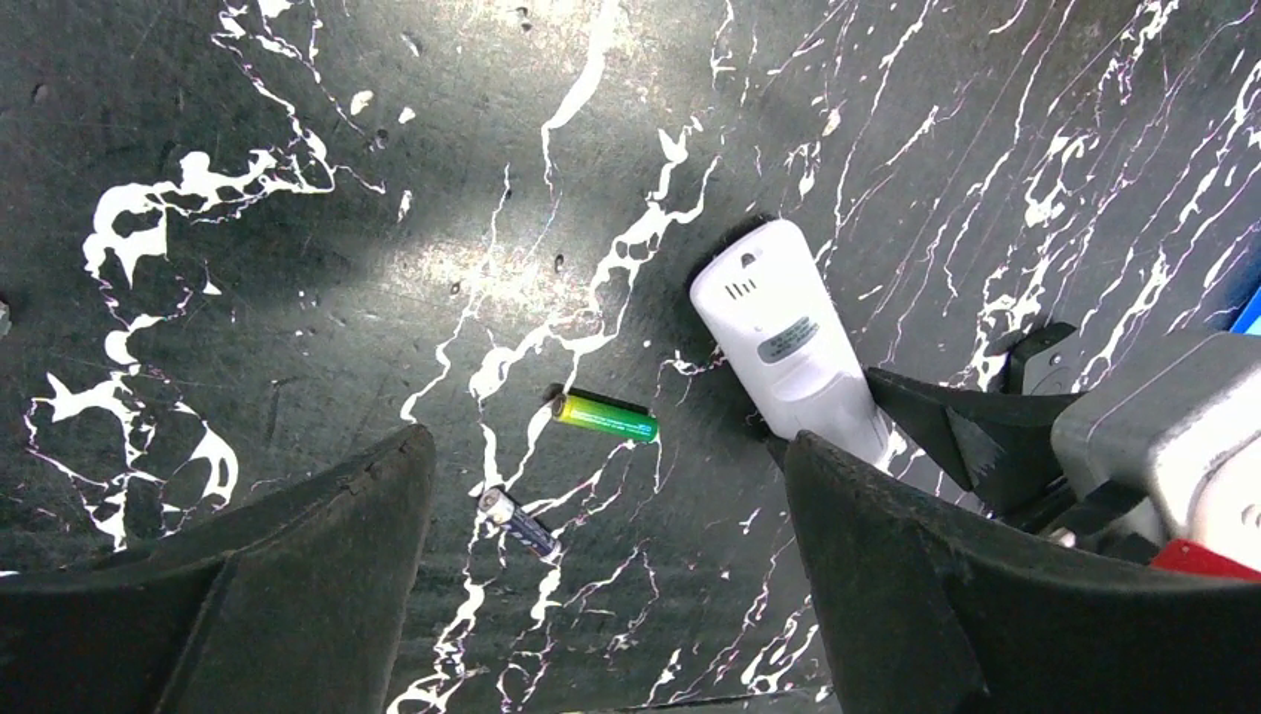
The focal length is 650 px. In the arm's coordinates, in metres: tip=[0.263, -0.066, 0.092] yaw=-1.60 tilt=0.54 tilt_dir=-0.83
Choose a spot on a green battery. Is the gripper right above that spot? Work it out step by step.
Green battery: at (585, 412)
Spot straight below the gripper: (517, 309)
Gap right in the picture ≈ 0.019 m
Gap up in the picture ≈ -0.040 m
Picture right, in the arm's axes = (cos(yaw), sin(yaw)) = (cos(-1.60), sin(-1.60)) = (-0.029, -1.000)
Picture up, in the arm's axes = (-sin(yaw), cos(yaw)) = (1.000, -0.029)
Move = gap right · picture right + gap up · picture up = 0.019 · (-0.029, -1.000) + (-0.040) · (1.000, -0.029) = (-0.041, -0.018) m
Target = tip + move = (0.263, -0.066) + (-0.041, -0.018) = (0.222, -0.084) m
Length of the move = √((-0.041)² + (-0.018)²) = 0.045 m
Lined up (within 0.02 m)? 0.045 ≥ 0.02, so no
